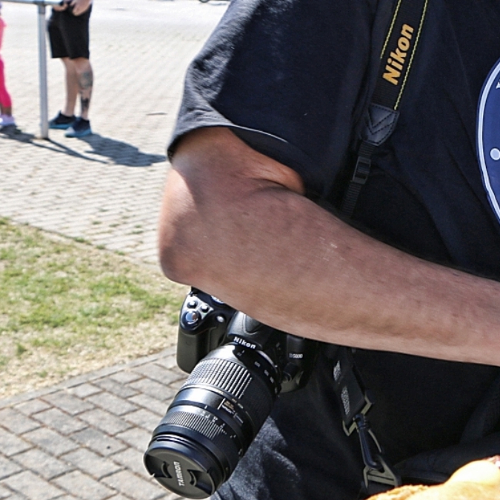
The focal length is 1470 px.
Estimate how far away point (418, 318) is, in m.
1.056
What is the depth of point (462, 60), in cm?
112.3
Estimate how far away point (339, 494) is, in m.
1.151
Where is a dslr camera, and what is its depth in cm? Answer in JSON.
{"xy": [221, 392], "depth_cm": 111.9}
